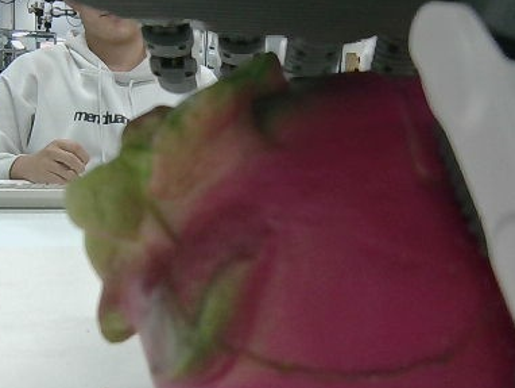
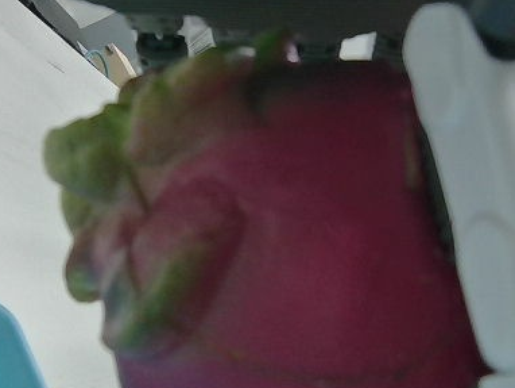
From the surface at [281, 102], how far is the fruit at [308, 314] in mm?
35
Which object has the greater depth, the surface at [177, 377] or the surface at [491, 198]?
surface at [177, 377]
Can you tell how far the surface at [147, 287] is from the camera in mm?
102
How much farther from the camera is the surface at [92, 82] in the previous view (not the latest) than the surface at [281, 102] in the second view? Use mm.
1184
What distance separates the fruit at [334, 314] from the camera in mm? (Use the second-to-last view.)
95
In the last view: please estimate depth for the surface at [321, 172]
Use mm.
100
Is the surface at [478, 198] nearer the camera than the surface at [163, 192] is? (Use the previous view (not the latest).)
Yes.
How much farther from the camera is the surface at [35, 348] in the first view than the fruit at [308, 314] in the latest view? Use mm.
170
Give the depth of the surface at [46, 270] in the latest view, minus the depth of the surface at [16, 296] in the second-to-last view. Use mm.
244
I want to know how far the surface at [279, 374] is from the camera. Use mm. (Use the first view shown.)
97
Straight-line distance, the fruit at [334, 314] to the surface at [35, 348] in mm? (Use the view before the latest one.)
206
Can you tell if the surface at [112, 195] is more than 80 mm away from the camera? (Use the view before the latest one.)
Yes.
